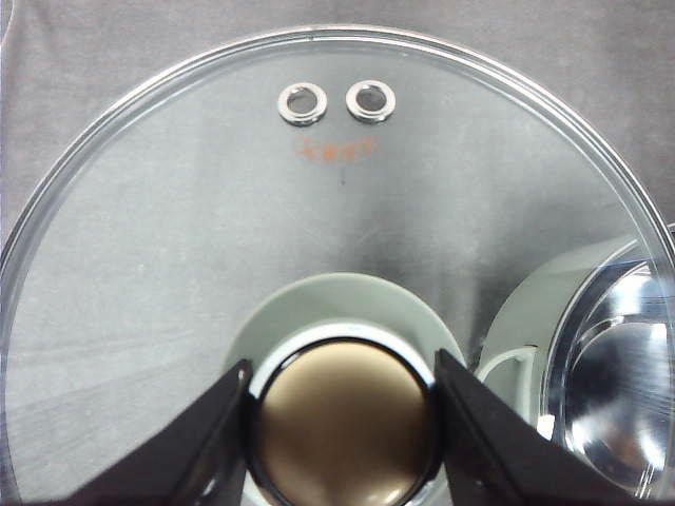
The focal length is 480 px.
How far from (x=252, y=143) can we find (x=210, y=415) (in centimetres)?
38.8

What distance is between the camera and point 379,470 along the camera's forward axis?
0.091m

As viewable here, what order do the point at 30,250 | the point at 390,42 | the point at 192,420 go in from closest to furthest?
1. the point at 192,420
2. the point at 30,250
3. the point at 390,42

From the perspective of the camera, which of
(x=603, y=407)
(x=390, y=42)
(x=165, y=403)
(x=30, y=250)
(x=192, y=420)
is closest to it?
(x=192, y=420)

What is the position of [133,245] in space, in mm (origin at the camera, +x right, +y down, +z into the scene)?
(-190, -6, 420)

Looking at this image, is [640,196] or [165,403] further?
[165,403]

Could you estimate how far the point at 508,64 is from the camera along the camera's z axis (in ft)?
1.508

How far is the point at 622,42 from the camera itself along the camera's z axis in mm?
467

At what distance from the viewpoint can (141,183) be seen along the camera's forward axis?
0.431 metres

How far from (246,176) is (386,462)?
0.374m

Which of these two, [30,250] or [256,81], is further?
[256,81]

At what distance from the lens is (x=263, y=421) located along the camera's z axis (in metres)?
0.092

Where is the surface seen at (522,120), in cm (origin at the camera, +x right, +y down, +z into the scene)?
(16.0, -12.3, 44.9)

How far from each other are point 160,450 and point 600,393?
0.375m

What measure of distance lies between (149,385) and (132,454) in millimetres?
361

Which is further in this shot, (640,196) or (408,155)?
(408,155)

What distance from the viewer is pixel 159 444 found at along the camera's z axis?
7.3 cm

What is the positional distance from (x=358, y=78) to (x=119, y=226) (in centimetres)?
25.5

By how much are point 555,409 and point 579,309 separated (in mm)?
59

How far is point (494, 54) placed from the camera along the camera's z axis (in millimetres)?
463

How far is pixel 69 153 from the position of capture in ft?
0.505

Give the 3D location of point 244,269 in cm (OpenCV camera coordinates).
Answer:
(-9.3, 1.5, 41.8)

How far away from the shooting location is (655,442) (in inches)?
14.12
